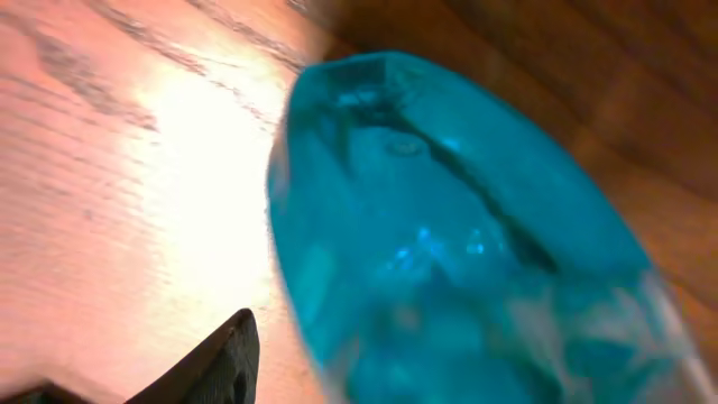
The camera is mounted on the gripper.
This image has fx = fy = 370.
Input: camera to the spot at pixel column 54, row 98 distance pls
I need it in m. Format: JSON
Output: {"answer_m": 0.087}
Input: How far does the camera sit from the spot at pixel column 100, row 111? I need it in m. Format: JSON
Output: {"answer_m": 0.089}
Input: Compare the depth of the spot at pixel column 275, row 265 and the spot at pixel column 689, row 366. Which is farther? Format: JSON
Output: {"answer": "spot at pixel column 689, row 366"}
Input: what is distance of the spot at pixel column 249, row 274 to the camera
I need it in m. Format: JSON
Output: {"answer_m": 0.120}
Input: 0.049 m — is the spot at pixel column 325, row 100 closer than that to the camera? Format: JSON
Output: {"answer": false}
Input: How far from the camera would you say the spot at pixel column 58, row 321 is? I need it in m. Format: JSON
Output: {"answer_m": 0.137}
